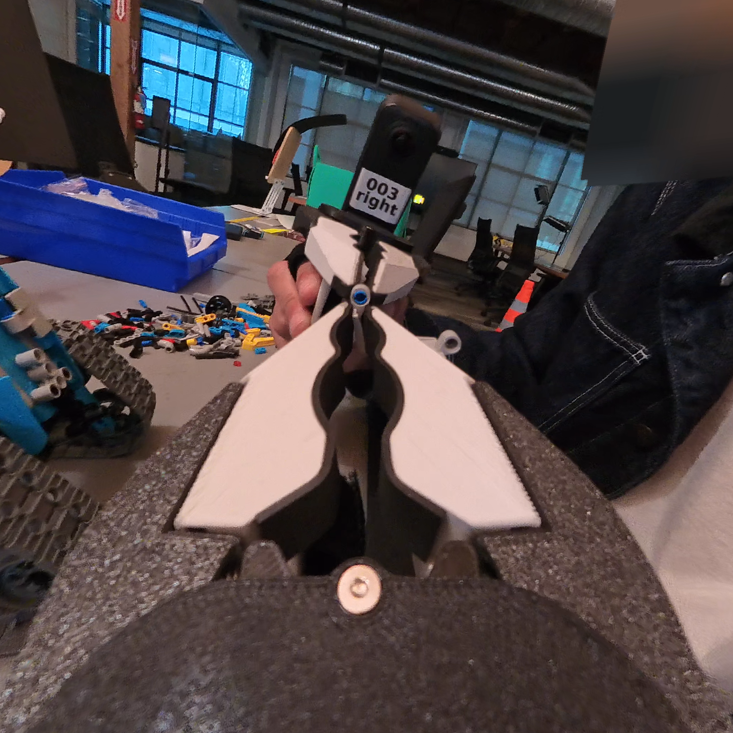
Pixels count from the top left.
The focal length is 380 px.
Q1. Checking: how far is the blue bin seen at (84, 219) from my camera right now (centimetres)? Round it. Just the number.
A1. 49

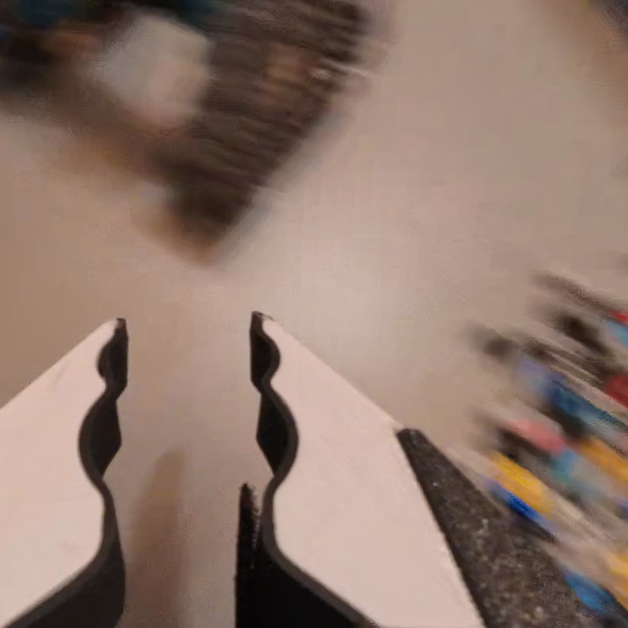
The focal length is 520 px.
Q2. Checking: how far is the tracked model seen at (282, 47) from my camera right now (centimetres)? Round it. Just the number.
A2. 19

